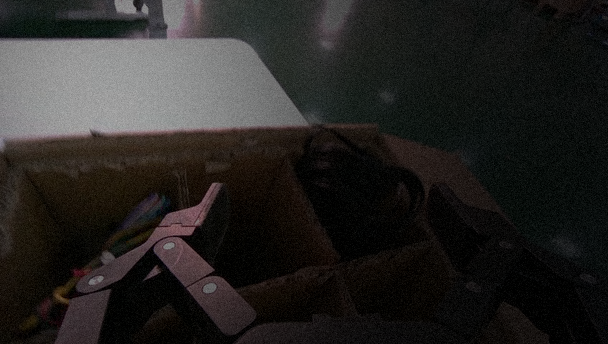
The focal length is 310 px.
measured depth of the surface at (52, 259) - 18.9 centimeters
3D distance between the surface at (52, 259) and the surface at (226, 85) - 50.9 centimeters
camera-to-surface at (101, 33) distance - 158.3 centimeters
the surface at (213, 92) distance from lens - 61.5 centimeters
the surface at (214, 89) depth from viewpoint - 62.0 centimeters
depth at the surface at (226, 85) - 64.0 centimeters
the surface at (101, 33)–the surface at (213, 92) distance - 141.5 centimeters
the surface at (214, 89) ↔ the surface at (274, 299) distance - 52.9 centimeters
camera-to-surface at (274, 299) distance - 17.9 centimeters
